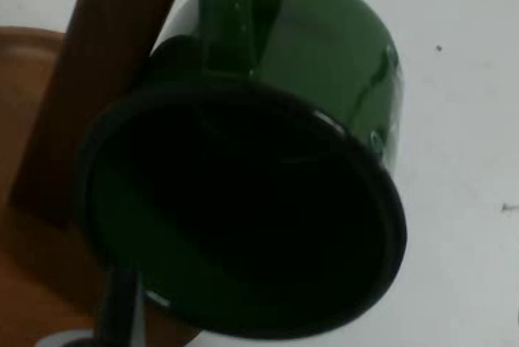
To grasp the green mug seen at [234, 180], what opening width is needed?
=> Approximately 79 mm.
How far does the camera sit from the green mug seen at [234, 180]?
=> Approximately 282 mm.
